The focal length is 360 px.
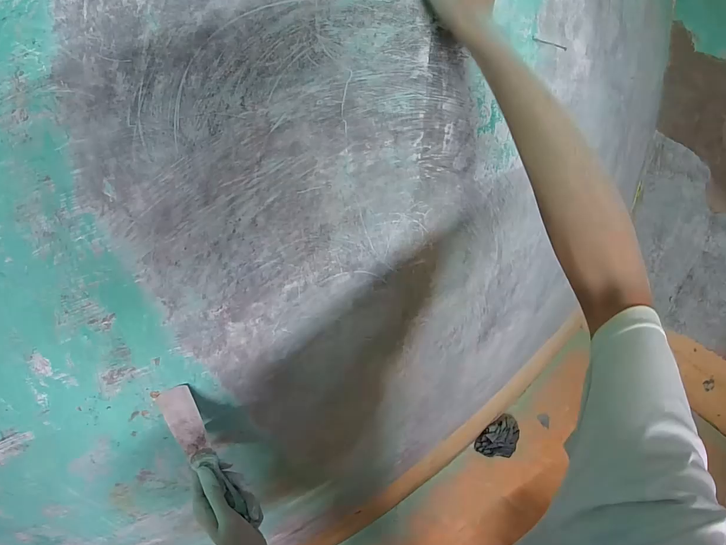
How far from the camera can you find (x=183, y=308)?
0.303 meters

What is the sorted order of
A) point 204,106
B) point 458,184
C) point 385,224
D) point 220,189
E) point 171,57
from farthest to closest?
point 458,184 → point 385,224 → point 220,189 → point 204,106 → point 171,57

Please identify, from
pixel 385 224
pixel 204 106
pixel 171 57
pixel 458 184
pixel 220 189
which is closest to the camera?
pixel 171 57

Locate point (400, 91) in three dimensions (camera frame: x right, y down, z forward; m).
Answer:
(0.037, -0.180, 0.329)

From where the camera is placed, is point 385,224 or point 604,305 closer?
point 604,305

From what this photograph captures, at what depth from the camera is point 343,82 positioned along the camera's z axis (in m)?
0.285

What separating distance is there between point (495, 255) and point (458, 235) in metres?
0.169

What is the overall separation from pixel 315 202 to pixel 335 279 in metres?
0.108

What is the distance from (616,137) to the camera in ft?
3.000

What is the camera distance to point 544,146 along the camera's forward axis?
249 mm

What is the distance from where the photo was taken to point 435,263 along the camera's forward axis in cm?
53.2

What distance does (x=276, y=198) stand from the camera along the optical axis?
1.014 ft

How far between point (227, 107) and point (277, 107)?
43 mm

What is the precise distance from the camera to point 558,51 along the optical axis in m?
0.472

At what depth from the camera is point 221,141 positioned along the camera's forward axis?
0.250 meters

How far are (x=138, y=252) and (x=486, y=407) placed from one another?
55.79 inches

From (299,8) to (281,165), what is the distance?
0.133 meters

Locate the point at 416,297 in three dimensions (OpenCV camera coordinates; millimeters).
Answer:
(80, 38, 541)

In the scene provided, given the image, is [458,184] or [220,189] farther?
[458,184]

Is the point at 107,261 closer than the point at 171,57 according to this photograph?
No

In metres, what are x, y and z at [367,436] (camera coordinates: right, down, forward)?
(0.008, 0.343, 0.707)

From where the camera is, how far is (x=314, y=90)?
0.901 ft

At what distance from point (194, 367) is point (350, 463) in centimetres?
53.0
